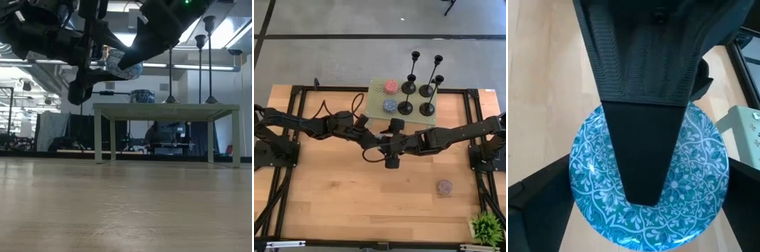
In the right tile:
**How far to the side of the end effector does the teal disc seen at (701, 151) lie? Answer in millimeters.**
19 millimeters right.

